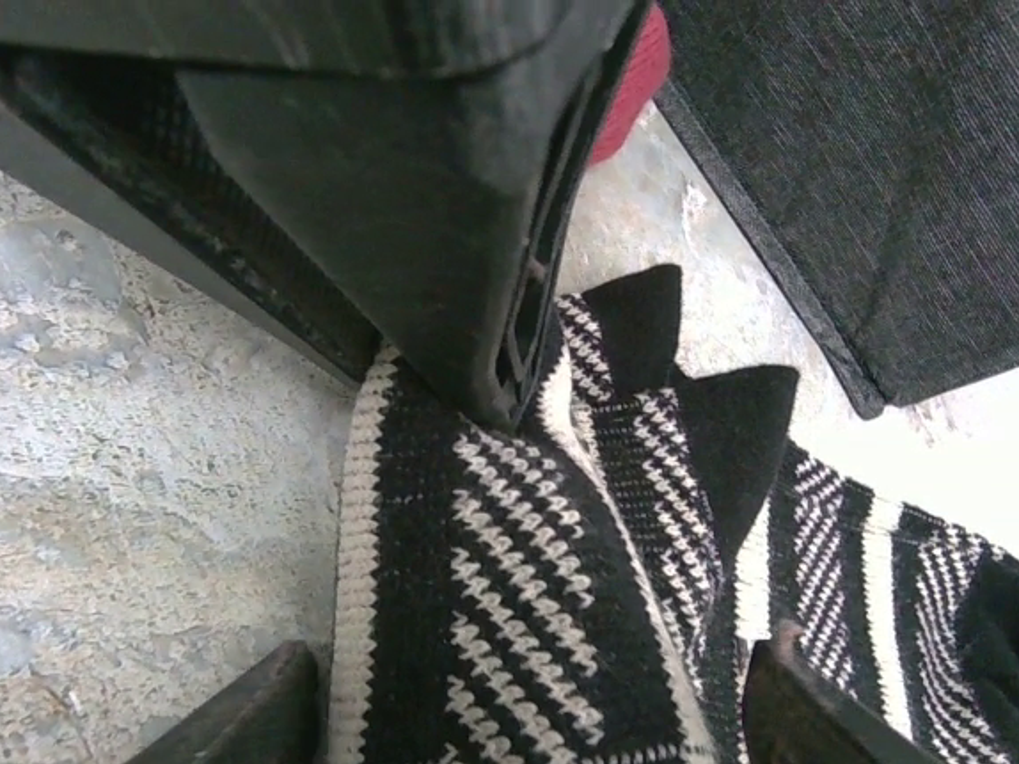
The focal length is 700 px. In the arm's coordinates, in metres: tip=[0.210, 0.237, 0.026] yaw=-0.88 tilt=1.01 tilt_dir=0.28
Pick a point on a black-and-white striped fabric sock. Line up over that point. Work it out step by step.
Black-and-white striped fabric sock: at (561, 587)
Going straight down, the gripper lands at: (529, 681)
Error right in the image: about -0.003 m
Error up in the image: about 0.010 m
Image right, in the arm's axes = (cos(yaw), sin(yaw)) = (cos(-0.88), sin(-0.88)) = (0.637, -0.771)
Image up, in the arm's axes = (-sin(yaw), cos(yaw)) = (0.771, 0.637)
Move = error right * image right + error up * image up = -0.003 * (0.637, -0.771) + 0.010 * (0.771, 0.637) = (0.006, 0.009) m
Target = tip + move = (0.210, 0.237) + (0.006, 0.009) = (0.216, 0.246) m
Length of the move = sqrt(0.006^2 + 0.009^2) = 0.011 m
Lined up already (within 0.02 m)? 0.011 < 0.02, so yes
